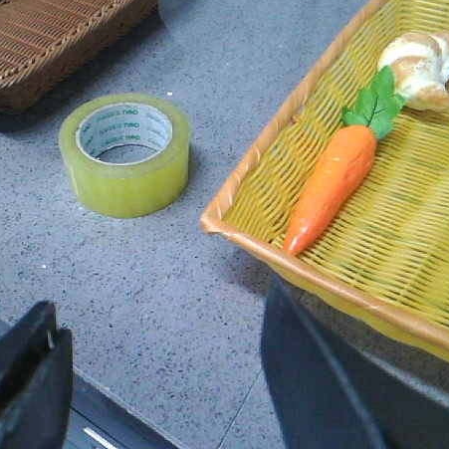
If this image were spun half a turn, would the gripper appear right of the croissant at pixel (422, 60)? Yes.
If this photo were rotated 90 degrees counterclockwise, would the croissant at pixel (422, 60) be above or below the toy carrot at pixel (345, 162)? Above.
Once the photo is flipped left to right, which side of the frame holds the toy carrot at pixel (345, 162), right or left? Left.
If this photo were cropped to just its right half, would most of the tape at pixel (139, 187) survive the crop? No.
